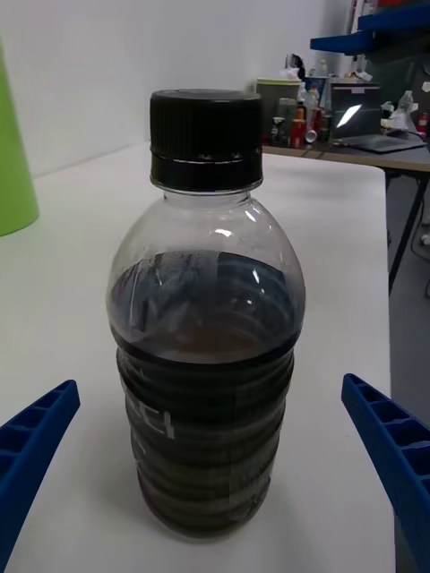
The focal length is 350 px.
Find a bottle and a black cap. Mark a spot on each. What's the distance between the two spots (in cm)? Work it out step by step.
Bottle: at (206, 309), depth ≈ 9.9 cm
Black cap: at (188, 140), depth ≈ 8.5 cm
Difference across the image ≈ 4.2 cm
Depth difference = 9.9 - 8.5 = 1.4 cm
Total distance = √(difference across the image² + depth difference²) = √(4.2² + 1.4²) = 4.4 cm
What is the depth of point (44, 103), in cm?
62.3
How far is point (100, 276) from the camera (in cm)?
36.4
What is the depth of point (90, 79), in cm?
70.7
